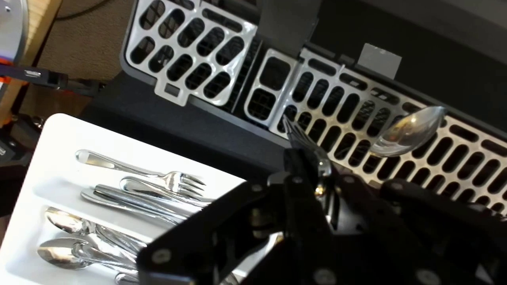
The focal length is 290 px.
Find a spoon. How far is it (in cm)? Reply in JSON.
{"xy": [408, 133], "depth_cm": 17.1}
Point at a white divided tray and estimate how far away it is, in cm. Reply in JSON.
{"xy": [59, 135], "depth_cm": 32.6}
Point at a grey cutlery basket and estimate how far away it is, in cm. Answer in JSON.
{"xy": [190, 59], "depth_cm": 22.2}
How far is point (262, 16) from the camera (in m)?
0.186
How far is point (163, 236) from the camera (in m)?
0.092
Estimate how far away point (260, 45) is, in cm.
21.2
